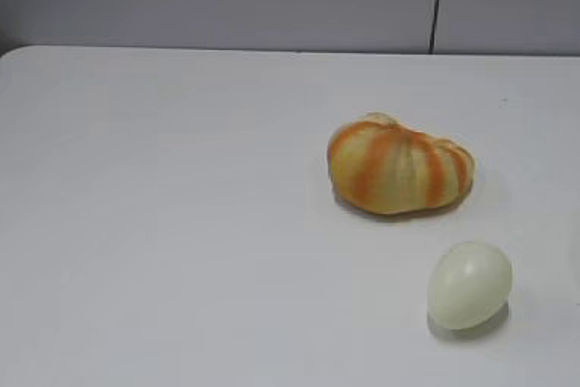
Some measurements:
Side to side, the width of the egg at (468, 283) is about five centimetres.
